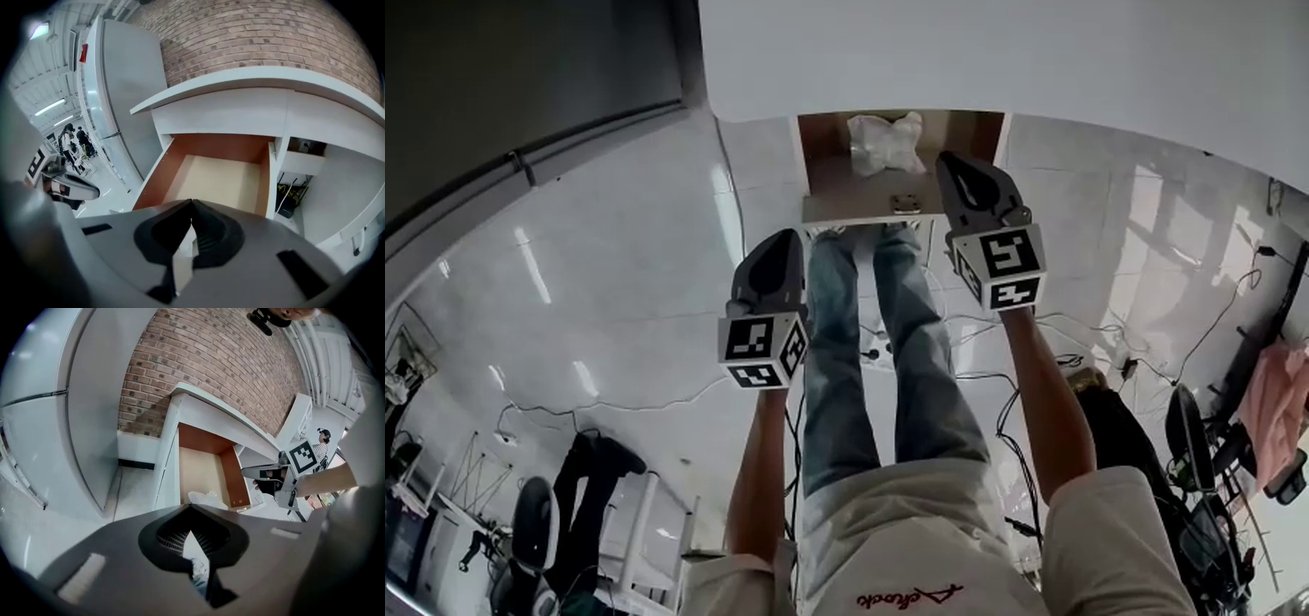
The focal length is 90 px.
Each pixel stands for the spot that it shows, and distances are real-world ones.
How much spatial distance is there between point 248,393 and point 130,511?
1.531m

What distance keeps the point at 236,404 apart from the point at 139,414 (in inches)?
36.59

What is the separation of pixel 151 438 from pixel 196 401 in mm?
651

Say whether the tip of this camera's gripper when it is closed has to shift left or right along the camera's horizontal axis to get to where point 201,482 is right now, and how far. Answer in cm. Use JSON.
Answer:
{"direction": "right", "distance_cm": 3.5}

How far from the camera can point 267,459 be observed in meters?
0.630

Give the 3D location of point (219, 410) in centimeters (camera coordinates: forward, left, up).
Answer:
(25.0, -8.8, 15.4)

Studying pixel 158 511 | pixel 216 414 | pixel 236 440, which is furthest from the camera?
pixel 236 440

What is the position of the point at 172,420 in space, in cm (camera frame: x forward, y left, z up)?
(28.5, 6.1, 13.3)

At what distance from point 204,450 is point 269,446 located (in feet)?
1.350

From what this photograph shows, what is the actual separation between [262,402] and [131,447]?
5.053 ft

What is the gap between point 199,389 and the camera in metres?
0.159

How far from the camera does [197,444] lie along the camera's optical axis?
39.5cm

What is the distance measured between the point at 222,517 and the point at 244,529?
2.3 cm

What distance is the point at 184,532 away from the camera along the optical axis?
93 mm

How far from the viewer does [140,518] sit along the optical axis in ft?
0.225

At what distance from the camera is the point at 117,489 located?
0.606m

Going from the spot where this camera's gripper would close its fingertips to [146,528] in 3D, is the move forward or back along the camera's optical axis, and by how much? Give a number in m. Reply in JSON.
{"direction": "back", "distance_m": 0.056}

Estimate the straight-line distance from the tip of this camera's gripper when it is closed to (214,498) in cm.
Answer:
23.2

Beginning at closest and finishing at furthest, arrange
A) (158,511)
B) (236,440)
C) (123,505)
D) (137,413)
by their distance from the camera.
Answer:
(158,511) → (236,440) → (123,505) → (137,413)

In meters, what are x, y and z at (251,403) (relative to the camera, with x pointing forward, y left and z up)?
(0.818, -0.701, 0.657)

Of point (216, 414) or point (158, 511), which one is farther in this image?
point (216, 414)

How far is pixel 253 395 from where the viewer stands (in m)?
0.764

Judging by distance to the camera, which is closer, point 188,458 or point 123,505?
point 188,458

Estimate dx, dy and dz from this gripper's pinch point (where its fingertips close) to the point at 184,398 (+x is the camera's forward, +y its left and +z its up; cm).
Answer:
(10.0, 2.4, 21.9)

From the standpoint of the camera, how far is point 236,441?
0.347 m

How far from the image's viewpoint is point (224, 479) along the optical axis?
42.5 centimetres
